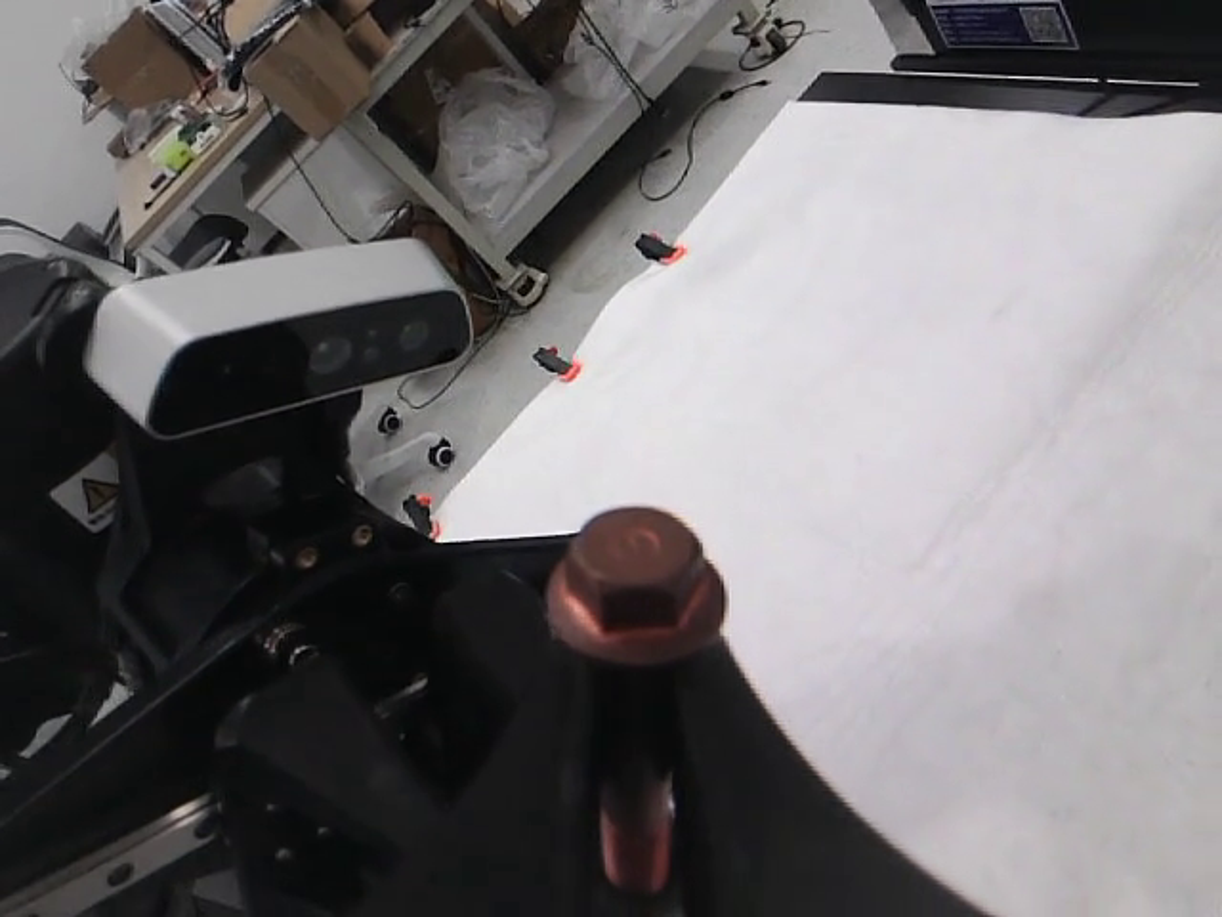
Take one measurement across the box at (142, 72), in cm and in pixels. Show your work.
Actual span ≈ 26.4 cm
Opposite edges: (117, 98), (172, 43)
Span in pixels = sqrt((172 - 117)^2 + (98 - 43)^2) = 78 px
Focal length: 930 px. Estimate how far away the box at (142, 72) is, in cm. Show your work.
Depth = focal length * actual span / span in pixels = 930 * 26.4 / 78 = 314.8 cm
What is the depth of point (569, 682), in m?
0.101
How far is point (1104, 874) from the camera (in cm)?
32.4
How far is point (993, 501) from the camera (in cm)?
43.4
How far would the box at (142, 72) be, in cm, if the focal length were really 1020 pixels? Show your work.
Depth = focal length * actual span / span in pixels = 1020 * 26.4 / 78 = 345.2 cm
